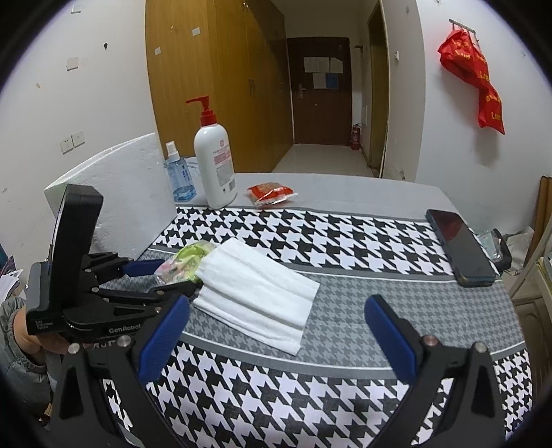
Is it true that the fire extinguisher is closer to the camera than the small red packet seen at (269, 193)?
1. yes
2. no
2
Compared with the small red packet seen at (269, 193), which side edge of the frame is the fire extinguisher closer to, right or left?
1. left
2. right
2
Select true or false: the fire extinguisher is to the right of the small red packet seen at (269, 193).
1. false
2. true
2
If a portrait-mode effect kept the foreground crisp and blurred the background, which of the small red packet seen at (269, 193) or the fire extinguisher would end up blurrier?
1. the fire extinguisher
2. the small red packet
1
